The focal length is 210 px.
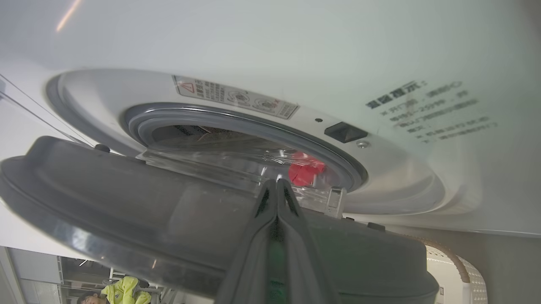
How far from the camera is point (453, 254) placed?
30.4 cm

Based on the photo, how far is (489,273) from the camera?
0.330 m

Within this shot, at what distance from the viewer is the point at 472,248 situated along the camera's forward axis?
0.358m

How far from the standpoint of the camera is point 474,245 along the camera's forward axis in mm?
357

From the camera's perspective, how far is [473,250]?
0.357 meters
